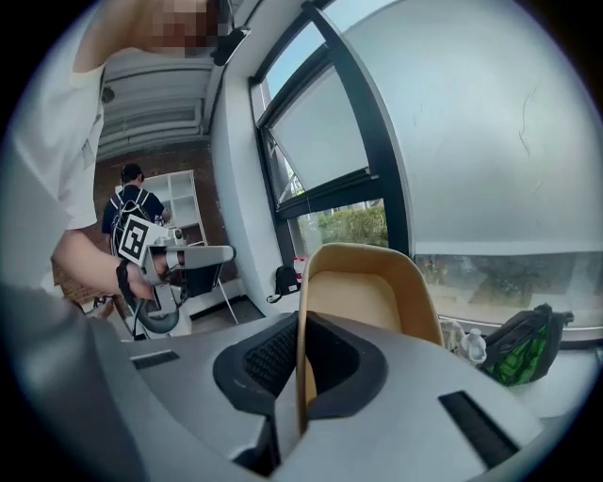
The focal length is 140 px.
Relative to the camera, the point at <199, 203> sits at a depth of 170.7cm.
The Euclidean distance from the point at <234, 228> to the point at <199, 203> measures 89.2cm.
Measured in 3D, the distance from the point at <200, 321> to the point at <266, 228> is 161.6cm.
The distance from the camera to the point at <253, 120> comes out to 103.8cm.
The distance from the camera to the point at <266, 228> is 115.8cm.
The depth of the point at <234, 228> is 139.9cm.
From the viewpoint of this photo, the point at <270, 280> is 117.5cm away.
